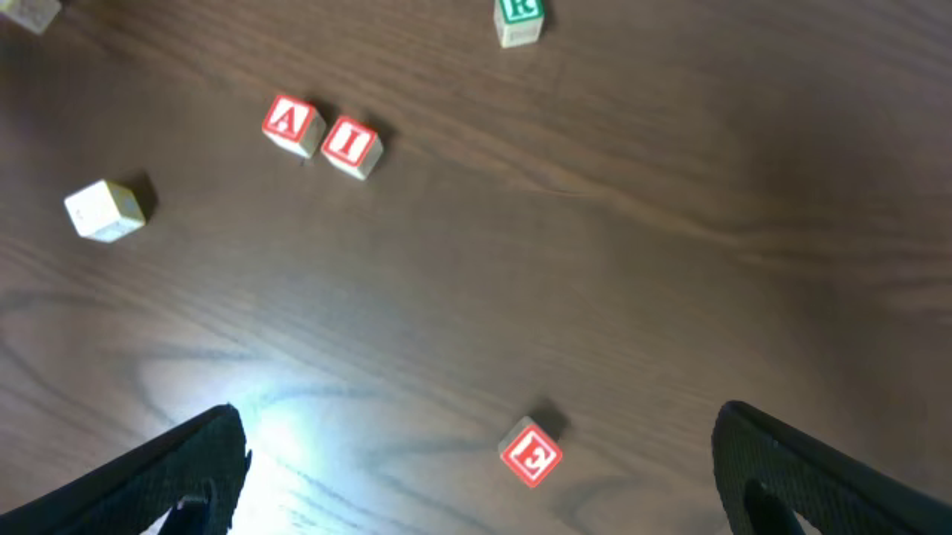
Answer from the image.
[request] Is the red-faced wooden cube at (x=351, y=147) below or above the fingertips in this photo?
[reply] above
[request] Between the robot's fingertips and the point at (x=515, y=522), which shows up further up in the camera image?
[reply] the robot's fingertips
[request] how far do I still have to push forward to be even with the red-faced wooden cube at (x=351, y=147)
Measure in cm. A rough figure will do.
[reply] 27 cm
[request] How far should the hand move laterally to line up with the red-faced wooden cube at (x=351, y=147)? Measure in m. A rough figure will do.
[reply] left by 0.09 m
